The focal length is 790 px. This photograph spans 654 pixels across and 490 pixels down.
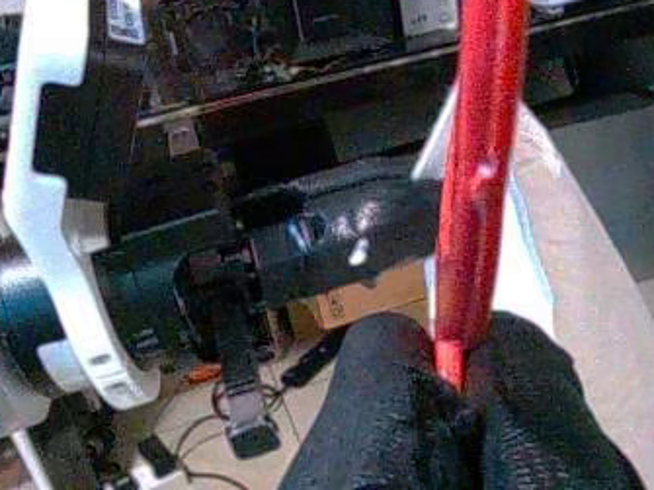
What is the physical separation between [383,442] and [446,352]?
1.8cm

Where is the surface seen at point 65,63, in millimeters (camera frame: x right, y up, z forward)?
(-58, 41, 180)

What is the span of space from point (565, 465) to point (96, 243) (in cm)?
17.1

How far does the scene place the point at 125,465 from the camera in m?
1.486

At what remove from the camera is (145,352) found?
226mm

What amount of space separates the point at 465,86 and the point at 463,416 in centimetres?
3.0

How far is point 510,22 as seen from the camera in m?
0.065

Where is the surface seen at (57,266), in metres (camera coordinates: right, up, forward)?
(-0.069, -0.005, 0.207)

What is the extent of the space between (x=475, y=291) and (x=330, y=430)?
20 mm

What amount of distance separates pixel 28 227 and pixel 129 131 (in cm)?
3.5

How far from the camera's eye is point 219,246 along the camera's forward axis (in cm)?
22.2

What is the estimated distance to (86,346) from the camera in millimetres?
219

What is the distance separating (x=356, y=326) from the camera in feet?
0.309

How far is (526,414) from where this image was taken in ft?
0.228

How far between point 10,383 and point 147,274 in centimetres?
5.4

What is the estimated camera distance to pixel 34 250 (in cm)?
20.5

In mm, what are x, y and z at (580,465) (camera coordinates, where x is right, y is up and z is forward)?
(21, -19, 65)

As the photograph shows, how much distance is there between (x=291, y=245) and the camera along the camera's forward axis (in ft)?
0.736
